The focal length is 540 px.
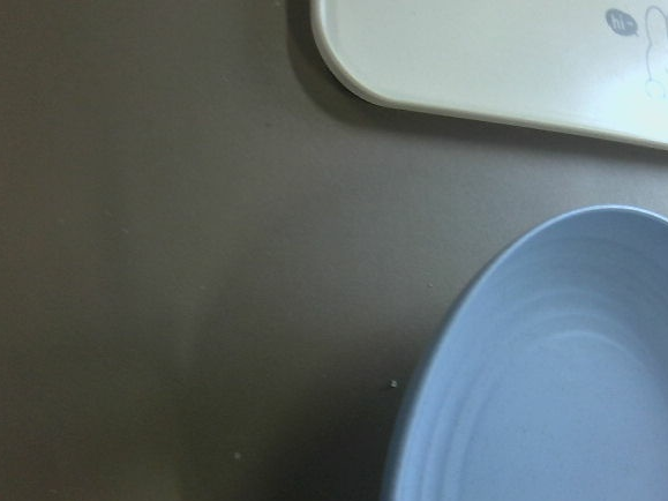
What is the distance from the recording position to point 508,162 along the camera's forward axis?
0.263 metres

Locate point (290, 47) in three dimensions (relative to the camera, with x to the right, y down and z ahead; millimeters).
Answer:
(-18, -83, 222)

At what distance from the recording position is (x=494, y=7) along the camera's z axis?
0.892 ft

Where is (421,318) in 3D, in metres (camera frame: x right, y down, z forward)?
(0.038, 0.029, 0.229)

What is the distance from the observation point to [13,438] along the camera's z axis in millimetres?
162

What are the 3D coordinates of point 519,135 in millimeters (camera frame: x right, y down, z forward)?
(93, -58, 270)

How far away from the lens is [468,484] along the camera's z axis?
0.593 ft

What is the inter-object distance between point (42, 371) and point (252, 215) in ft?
0.286

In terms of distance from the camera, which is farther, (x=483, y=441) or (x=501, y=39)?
(x=501, y=39)

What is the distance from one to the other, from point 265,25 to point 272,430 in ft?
0.519

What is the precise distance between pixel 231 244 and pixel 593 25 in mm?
246

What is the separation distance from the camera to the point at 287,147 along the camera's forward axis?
215mm

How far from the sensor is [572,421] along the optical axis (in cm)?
20.6

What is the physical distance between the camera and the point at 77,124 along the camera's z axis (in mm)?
184

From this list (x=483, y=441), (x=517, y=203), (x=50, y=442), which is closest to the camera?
(x=50, y=442)

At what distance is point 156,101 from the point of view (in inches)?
7.72

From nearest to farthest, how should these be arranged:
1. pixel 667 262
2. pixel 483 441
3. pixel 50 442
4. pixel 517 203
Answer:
pixel 50 442
pixel 483 441
pixel 667 262
pixel 517 203

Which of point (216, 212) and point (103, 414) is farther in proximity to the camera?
point (216, 212)

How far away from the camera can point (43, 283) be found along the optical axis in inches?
6.78

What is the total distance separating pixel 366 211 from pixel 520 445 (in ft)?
0.354

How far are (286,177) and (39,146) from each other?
86 mm

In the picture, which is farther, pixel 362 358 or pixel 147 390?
pixel 362 358

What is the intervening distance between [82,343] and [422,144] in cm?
16.0
